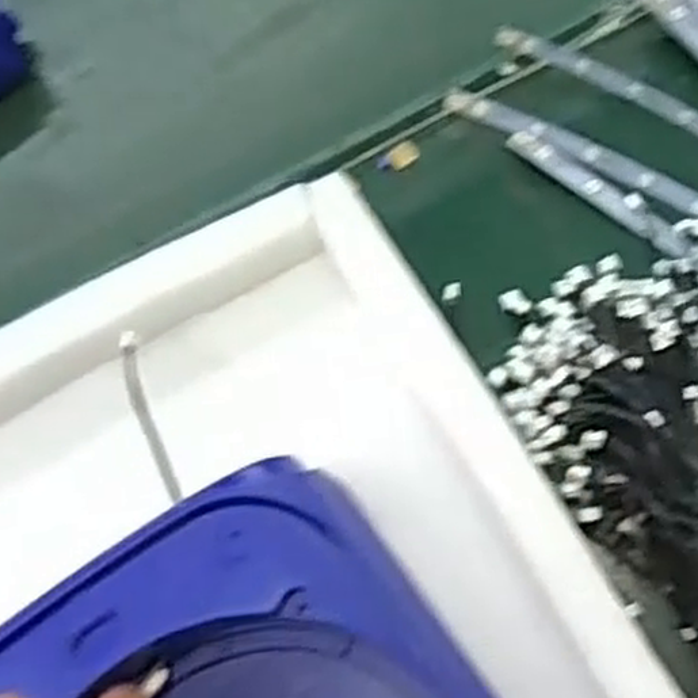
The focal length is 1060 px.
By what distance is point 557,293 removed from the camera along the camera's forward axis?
45.7cm

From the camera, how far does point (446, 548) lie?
1.324ft

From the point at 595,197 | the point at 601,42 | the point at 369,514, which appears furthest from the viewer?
the point at 601,42

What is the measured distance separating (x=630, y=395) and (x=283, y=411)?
138 millimetres

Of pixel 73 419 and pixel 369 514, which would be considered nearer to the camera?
pixel 369 514

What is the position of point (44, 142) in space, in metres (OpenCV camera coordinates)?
(-0.143, -0.101, 0.543)

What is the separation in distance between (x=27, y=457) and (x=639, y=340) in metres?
0.268

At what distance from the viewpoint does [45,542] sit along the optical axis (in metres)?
0.495

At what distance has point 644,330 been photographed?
0.437 m

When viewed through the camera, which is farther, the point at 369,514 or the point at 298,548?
the point at 369,514

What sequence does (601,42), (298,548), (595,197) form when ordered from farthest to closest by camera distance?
(601,42) → (595,197) → (298,548)

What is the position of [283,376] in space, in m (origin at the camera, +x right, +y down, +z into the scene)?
(-0.024, 0.010, 0.440)

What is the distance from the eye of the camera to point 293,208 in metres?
0.456

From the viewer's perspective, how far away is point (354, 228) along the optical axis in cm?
44.2

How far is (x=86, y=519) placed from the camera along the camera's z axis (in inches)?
19.78

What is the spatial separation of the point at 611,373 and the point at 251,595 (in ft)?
0.540

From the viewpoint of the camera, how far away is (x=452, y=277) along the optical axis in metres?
0.472

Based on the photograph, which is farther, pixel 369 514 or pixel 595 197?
pixel 595 197

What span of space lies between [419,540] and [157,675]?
0.327 feet

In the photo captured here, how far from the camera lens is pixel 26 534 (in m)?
0.493

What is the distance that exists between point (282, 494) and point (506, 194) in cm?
18.6

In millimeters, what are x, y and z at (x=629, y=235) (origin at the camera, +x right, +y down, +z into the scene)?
(125, -51, 461)
